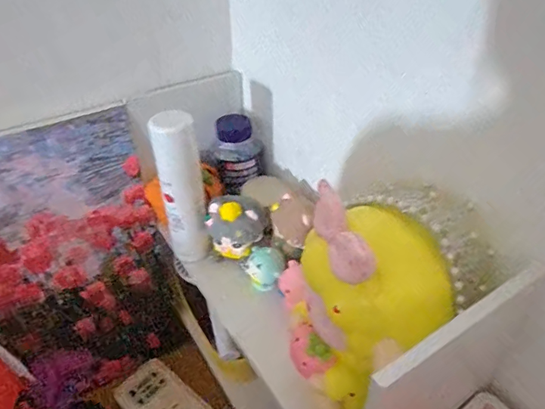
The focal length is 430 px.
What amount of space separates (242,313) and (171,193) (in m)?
0.166

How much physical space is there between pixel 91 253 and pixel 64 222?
5.8cm

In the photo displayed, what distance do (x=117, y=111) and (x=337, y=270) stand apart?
33.5 cm

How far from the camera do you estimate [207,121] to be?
1.814 feet

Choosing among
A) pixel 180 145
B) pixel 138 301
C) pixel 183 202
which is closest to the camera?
pixel 180 145

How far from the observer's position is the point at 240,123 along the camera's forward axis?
54.0cm

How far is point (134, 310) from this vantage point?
2.055 ft

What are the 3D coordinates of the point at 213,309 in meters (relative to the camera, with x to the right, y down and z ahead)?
(-0.071, 0.126, 0.518)

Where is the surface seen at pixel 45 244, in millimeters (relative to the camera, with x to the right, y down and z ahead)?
(-266, 47, 508)

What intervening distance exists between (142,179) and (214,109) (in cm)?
12.6

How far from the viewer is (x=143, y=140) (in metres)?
0.515

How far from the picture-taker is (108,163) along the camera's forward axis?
0.510m

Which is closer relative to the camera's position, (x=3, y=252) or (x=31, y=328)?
(x=3, y=252)

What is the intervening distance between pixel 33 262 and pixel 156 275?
16.5cm

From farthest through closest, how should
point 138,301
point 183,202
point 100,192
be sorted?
point 138,301 → point 100,192 → point 183,202

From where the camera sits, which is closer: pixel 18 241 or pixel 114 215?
pixel 18 241

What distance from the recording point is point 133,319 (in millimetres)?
630

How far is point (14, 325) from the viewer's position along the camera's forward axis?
0.532 meters

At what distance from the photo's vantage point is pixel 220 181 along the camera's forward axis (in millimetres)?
560

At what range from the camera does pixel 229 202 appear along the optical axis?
0.481 metres

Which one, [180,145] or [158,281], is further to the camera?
[158,281]

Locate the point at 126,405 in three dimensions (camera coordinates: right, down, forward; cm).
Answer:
(-20.2, 27.8, 60.1)

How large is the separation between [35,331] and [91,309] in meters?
0.069
